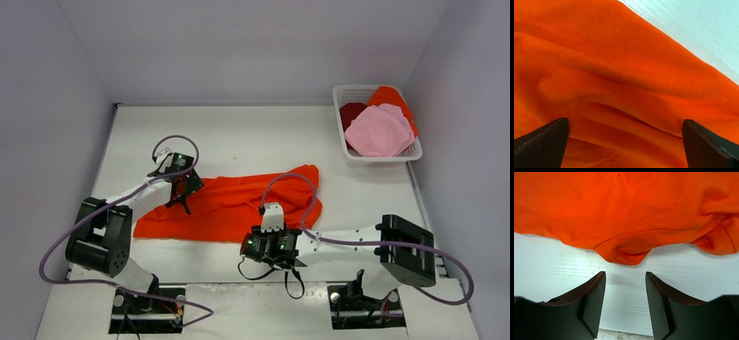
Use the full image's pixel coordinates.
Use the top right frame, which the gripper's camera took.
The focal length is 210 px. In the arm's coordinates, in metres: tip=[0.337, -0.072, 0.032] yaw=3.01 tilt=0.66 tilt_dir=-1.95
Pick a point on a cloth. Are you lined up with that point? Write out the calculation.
Cloth: at (596, 63)
Where the gripper would land if lowered vertically: (621, 115)
Gap right in the image: about -0.017 m
Gap up in the image: about 0.040 m
Image right, in the arm's axes = (cos(yaw), sin(yaw)) = (cos(3.01), sin(3.01)) = (-0.991, 0.131)
Image up, in the arm's axes = (-sin(yaw), cos(yaw)) = (-0.131, -0.991)
Move = gap right * image right + gap up * image up = -0.017 * (-0.991, 0.131) + 0.040 * (-0.131, -0.991) = (0.012, -0.042) m
New position = tip + move = (0.337, -0.072) + (0.012, -0.042) = (0.349, -0.114) m
Distance to move = sqrt(0.012^2 + (-0.042)^2) = 0.044 m
Lined up (within 0.02 m)? 0.044 >= 0.02, so no
